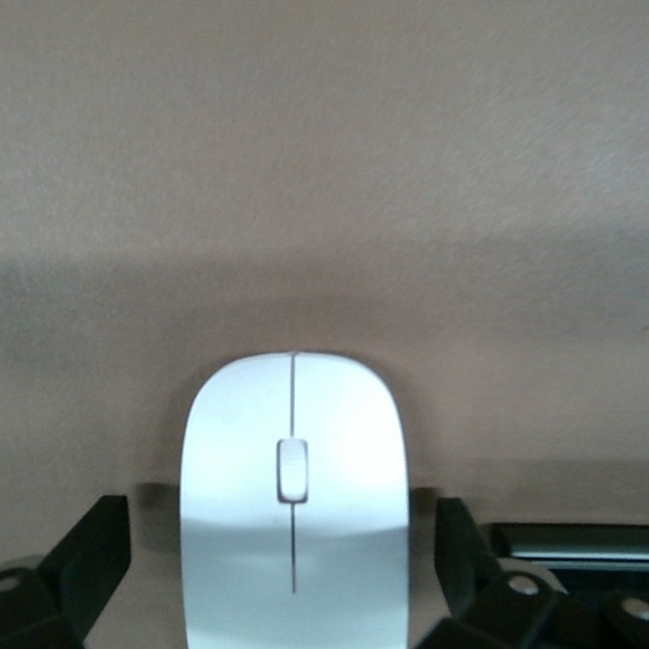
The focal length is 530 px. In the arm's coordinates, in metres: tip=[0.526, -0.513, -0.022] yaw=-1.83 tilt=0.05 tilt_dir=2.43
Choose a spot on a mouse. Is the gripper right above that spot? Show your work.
Mouse: at (294, 517)
Spot straight below the gripper: (282, 528)
Error right in the image ≈ 0.007 m
Error up in the image ≈ 0.025 m
Image right, in the arm's axes = (cos(yaw), sin(yaw)) = (cos(-1.83), sin(-1.83)) = (-0.256, -0.967)
Image up, in the arm's axes = (-sin(yaw), cos(yaw)) = (0.967, -0.256)
Move = error right × image right + error up × image up = 0.007 × (-0.256, -0.967) + 0.025 × (0.967, -0.256) = (0.022, -0.013) m
New position = tip + move = (0.526, -0.513) + (0.022, -0.013) = (0.548, -0.526) m
Distance to move = √(0.022² + (-0.013)²) = 0.026 m
Lined up (within 0.02 m)? 0.026 ≥ 0.02, so no
